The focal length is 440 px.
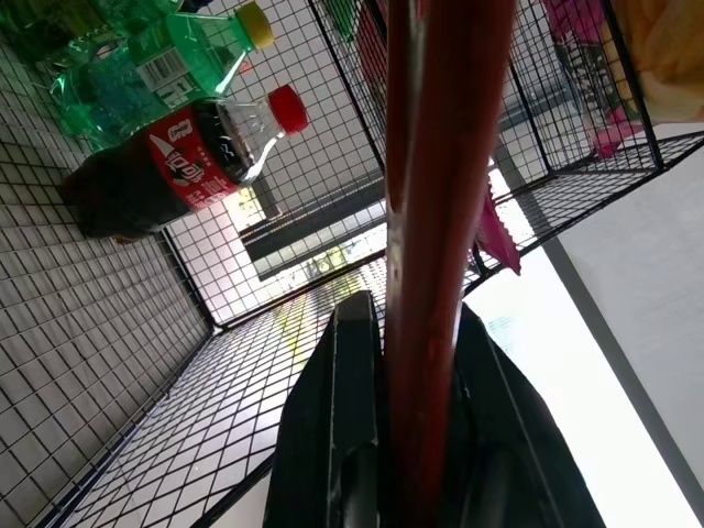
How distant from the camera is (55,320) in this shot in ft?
0.68

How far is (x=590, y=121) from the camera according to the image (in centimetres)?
32.3

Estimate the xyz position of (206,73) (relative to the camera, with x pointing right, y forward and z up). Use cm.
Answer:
(-9.5, 28.3, 12.4)

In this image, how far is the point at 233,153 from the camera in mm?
253

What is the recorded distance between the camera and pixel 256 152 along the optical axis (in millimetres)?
267

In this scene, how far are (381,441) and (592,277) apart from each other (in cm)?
90.4

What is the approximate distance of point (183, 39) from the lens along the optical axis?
273mm

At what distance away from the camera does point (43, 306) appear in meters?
0.20

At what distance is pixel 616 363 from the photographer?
86.9 cm

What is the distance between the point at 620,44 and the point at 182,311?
34.2 cm

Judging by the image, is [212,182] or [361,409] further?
[212,182]

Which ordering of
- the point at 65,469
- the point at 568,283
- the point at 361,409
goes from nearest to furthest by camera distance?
the point at 361,409
the point at 65,469
the point at 568,283

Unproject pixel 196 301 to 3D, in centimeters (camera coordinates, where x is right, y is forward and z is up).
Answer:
(-13.2, 37.0, -3.4)

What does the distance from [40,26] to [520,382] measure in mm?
338

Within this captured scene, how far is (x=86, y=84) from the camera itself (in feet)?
0.91

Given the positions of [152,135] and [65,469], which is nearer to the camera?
[65,469]

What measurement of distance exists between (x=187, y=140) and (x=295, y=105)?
0.07m

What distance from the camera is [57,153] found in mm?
266

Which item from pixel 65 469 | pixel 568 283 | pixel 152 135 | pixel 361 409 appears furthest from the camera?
pixel 568 283

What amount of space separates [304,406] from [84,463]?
17.2cm

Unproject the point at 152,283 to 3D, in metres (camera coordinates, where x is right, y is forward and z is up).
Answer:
(-0.143, 0.311, -0.016)

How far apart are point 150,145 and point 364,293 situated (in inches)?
7.94

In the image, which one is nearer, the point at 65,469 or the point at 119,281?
the point at 65,469
